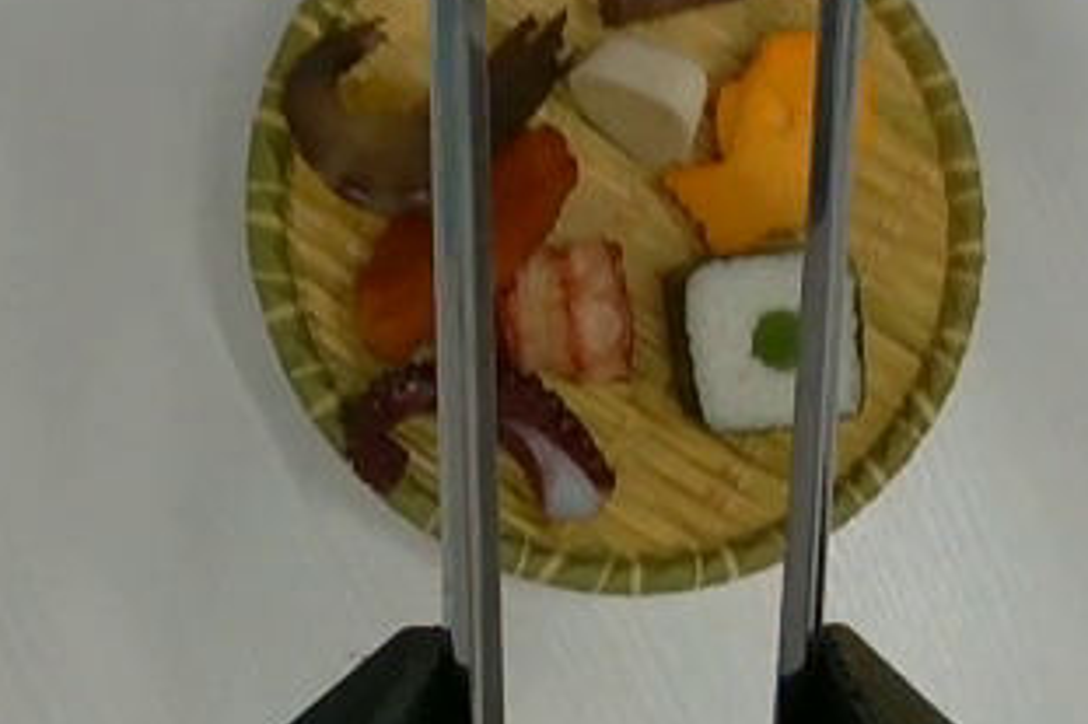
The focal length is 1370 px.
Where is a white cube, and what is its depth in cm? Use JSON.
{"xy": [739, 358], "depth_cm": 31.5}
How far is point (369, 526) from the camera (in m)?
0.33
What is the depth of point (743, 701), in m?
0.35
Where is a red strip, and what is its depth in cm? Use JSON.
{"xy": [411, 288], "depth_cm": 30.1}
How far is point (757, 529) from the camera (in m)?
0.33
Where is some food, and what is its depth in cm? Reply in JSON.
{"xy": [764, 145], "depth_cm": 32.6}
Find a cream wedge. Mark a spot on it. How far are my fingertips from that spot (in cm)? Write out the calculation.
Where the fingertips would meet: pixel (624, 657), depth ≈ 14.9 cm
Cream wedge: pixel (638, 85), depth ≈ 30.9 cm
Ahead = object depth − fingertip depth = 30.9 − 14.9 = 16.0 cm
Right of the fingertips ≈ 0.4 cm
Down from the fingertips ≈ -10.9 cm
Distance = √(ahead² + right² + down²) = √(16.0² + 0.4² + (-10.9)²) = 19.4 cm
